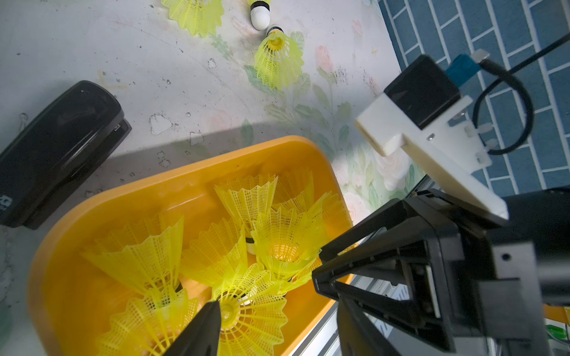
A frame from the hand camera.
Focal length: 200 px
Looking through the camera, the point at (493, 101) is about 46.1cm away.
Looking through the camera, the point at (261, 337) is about 16.7cm away.
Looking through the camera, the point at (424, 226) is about 11.1cm away.
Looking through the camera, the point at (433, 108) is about 11.3cm away.
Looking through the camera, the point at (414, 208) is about 13.5cm away.
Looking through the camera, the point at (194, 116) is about 22.1cm away.
